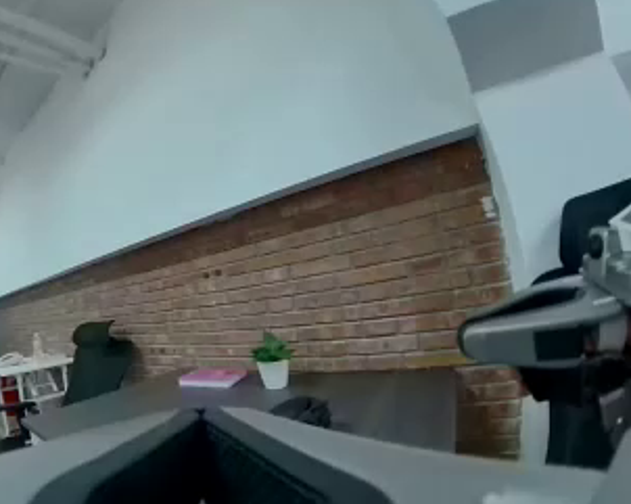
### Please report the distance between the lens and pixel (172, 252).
Its depth is about 1.44 metres.

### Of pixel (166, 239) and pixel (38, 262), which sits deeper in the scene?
Pixel (38, 262) is further.

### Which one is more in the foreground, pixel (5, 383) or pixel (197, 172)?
Pixel (197, 172) is the nearer one.

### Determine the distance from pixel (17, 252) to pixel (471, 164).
roughly 3.34 metres

